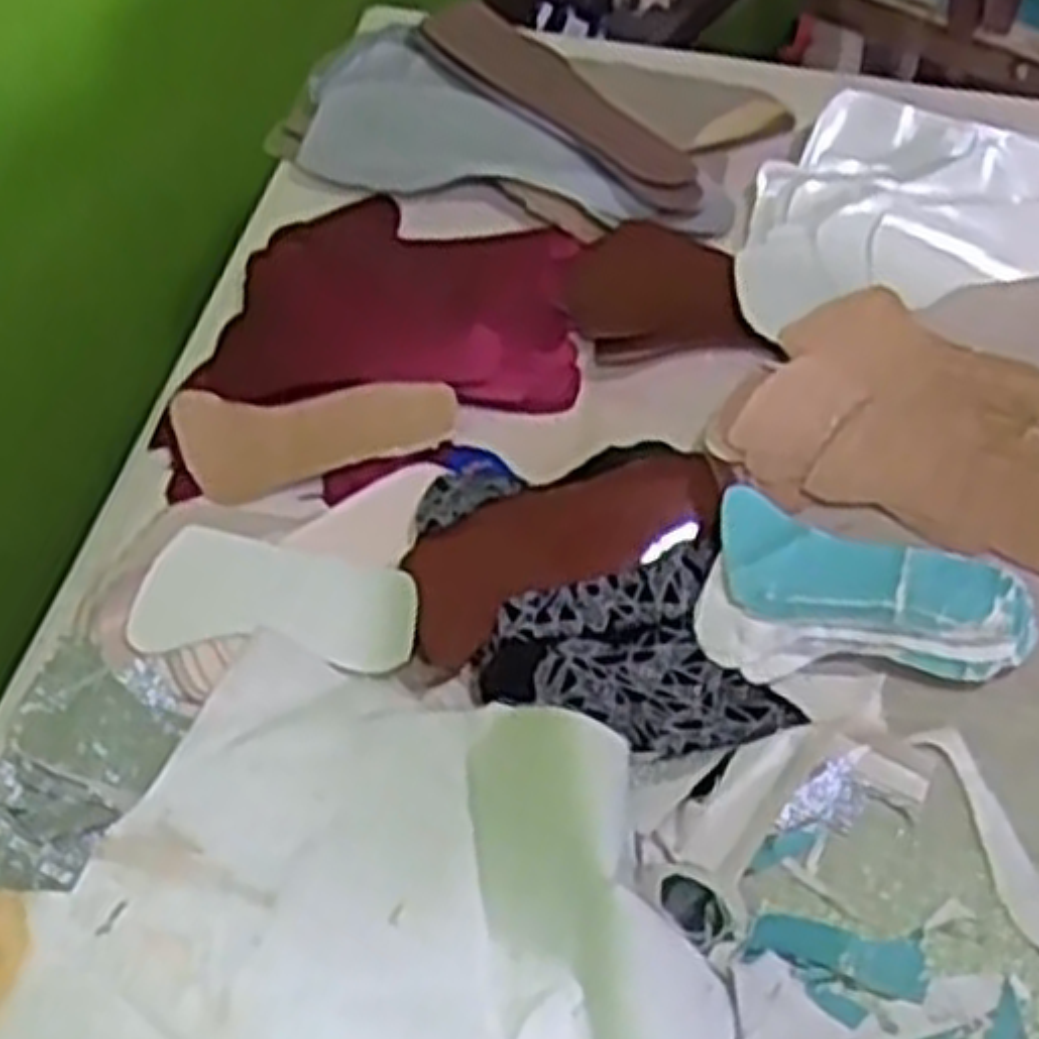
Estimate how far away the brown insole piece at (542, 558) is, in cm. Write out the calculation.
Endpoints: (414, 642), (713, 469)
Real size ~ 19.6 cm
Apparent size = sqrt((713 - 414)**2 + (642 - 469)**2) = 345 px
Focal length ~ 1460 px
Distance from the camera = focal length * real size / apparent size = 1460 * 19.6 / 345 = 82.9 cm
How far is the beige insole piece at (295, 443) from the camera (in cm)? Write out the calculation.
Endpoints: (171, 432), (457, 423)
Real size ~ 17.2 cm
Apparent size = sqrt((457 - 171)**2 + (432 - 423)**2) = 286 px
Distance from the camera = focal length * real size / apparent size = 1460 * 17.2 / 286 = 87.8 cm
